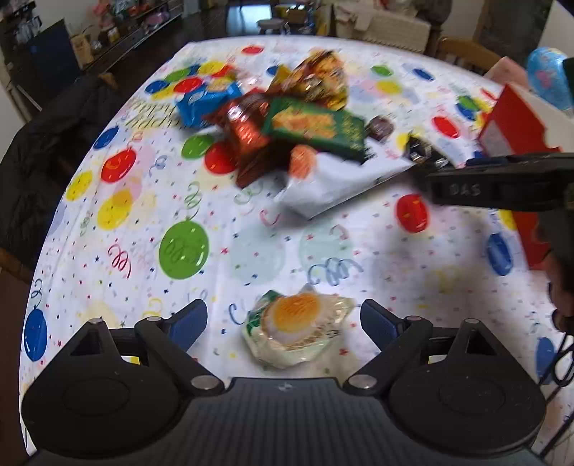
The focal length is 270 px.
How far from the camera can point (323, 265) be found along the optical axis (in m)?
0.205

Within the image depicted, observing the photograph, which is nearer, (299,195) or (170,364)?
(170,364)

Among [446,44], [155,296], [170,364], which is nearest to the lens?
[170,364]

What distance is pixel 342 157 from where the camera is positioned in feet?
0.676

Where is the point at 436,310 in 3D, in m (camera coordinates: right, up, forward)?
(0.123, -0.058, 0.187)

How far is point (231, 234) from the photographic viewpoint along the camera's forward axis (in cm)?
21.7

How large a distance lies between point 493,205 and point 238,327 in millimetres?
179

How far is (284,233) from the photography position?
21.8 centimetres

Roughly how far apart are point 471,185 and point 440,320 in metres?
0.117

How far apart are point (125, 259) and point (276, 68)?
354mm

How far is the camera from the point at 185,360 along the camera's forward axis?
0.069 meters

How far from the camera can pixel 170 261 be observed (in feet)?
0.672

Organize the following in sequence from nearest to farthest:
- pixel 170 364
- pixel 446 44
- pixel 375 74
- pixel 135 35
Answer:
1. pixel 170 364
2. pixel 375 74
3. pixel 446 44
4. pixel 135 35

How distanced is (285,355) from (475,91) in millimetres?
603

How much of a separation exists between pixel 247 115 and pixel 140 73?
2498 millimetres

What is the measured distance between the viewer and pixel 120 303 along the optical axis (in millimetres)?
185

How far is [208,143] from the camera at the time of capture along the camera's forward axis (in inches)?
10.68

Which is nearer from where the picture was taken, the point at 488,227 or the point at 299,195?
the point at 299,195

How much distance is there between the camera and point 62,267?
196 millimetres

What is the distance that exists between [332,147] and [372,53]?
0.395 meters

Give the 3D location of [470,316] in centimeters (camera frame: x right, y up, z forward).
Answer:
(15.9, -6.6, 18.2)

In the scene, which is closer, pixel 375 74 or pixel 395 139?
pixel 395 139

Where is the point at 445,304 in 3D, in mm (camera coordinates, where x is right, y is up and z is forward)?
(133, -54, 189)
